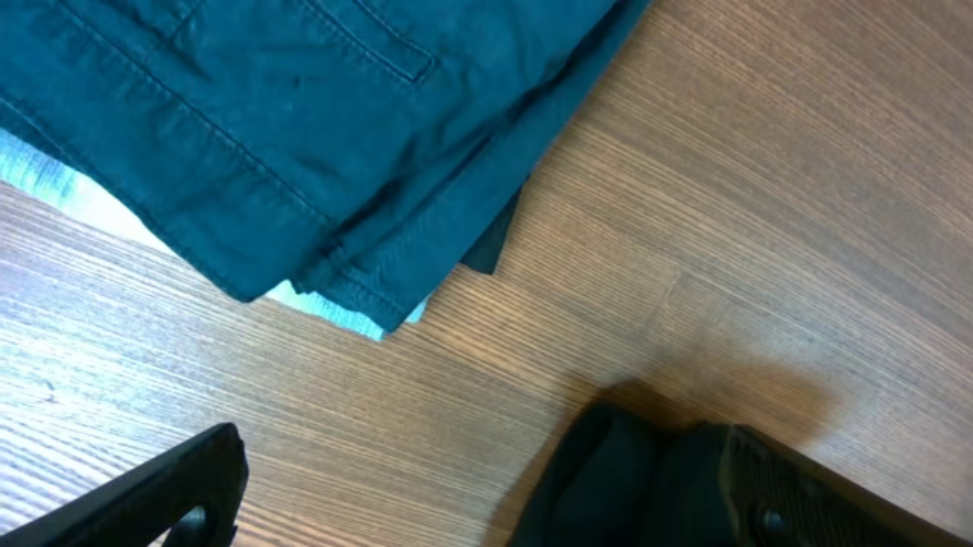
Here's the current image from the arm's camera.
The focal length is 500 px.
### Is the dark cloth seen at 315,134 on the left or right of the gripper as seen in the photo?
left

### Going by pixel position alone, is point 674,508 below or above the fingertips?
below

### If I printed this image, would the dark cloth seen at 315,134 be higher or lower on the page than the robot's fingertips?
higher

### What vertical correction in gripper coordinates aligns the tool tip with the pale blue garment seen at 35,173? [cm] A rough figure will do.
2 cm up

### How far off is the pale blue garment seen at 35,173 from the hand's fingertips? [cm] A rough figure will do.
22 cm

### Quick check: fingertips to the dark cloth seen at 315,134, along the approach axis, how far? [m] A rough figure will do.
0.09 m

